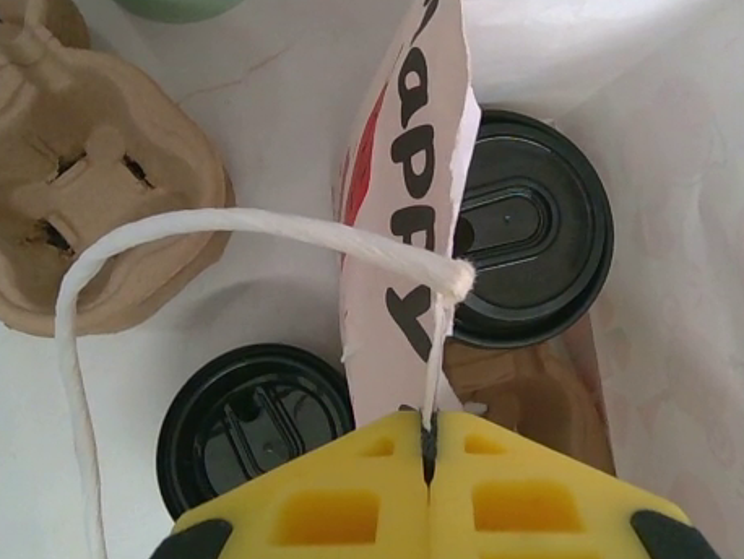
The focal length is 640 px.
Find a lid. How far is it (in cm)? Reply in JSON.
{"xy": [260, 405], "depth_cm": 29.3}
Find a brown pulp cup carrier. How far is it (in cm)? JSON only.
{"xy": [39, 143], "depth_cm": 27.4}
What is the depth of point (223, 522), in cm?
6.3
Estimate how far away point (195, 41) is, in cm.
36.4
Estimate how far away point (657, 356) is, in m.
0.256
